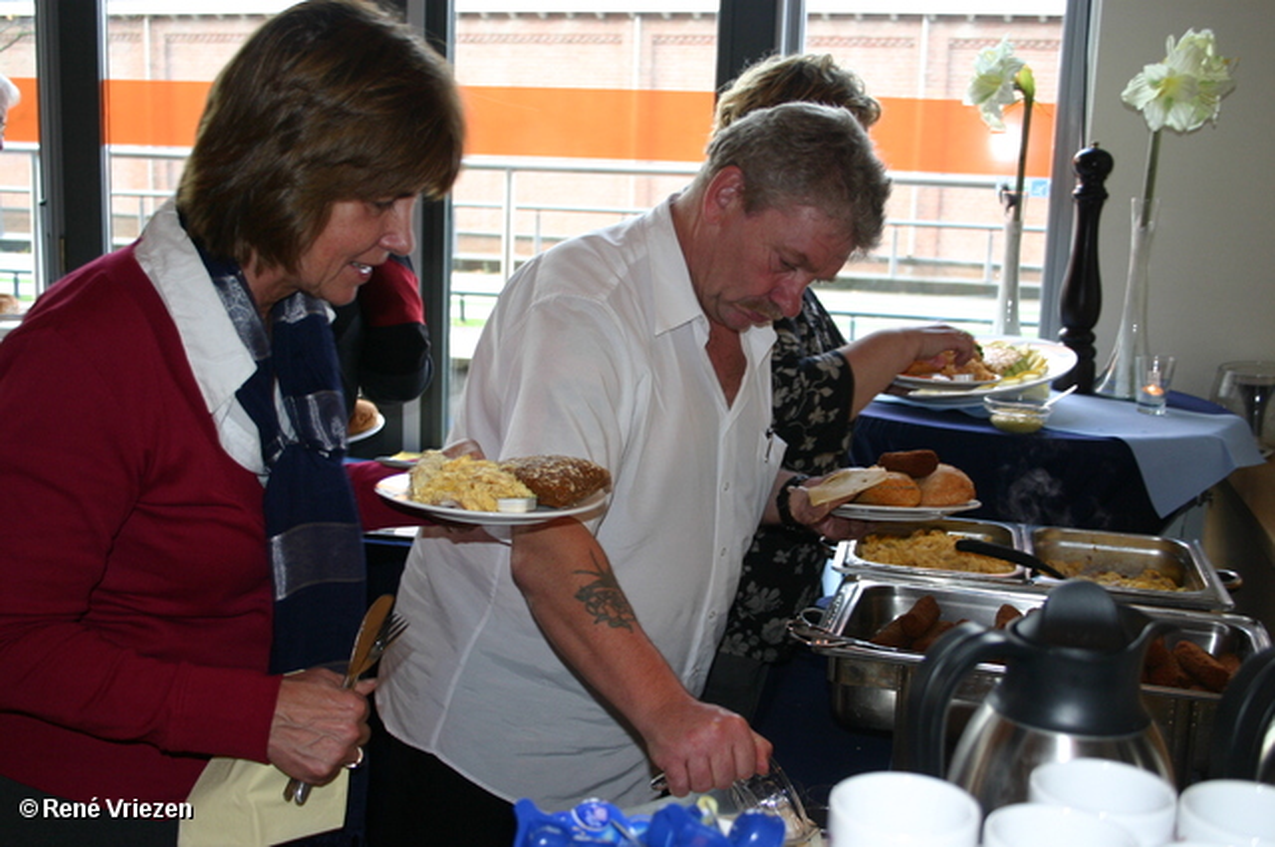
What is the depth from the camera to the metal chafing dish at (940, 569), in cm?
187.6
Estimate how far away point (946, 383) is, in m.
2.74
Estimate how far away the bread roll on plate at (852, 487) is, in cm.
173.2
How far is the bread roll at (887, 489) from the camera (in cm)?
184.5
